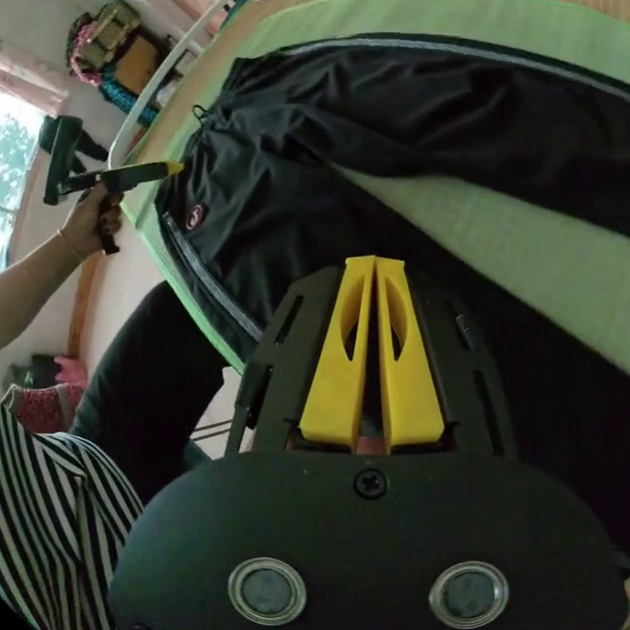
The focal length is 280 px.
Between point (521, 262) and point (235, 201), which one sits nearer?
point (521, 262)

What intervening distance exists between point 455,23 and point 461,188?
289 mm

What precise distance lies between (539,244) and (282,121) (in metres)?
0.36

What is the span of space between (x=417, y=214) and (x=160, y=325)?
433mm

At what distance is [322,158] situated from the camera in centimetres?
30.1

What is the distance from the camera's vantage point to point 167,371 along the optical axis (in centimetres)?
44.2

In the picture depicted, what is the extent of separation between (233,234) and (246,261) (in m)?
0.05

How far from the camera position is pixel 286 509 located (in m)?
0.05

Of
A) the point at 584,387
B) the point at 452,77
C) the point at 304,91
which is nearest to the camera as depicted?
the point at 584,387

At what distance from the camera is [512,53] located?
0.18 metres

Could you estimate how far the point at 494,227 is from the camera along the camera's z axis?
0.676ft

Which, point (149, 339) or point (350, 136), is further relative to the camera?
point (149, 339)

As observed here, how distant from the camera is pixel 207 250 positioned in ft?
1.33

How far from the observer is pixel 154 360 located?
1.424 ft

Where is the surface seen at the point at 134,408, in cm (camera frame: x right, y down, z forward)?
(-28.0, 15.0, 39.0)

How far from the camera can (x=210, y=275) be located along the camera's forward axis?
0.39 meters

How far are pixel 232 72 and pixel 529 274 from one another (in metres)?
0.68

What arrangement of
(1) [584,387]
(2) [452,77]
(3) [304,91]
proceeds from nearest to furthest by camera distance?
(1) [584,387] → (2) [452,77] → (3) [304,91]

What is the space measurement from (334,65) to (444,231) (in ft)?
1.08

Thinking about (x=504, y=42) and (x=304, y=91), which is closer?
(x=504, y=42)

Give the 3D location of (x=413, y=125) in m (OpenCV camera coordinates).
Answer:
(0.098, -0.199, 0.240)

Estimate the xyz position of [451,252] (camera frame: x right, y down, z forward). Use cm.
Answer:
(12.2, -5.4, 22.8)

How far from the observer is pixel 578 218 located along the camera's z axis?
16.2 centimetres
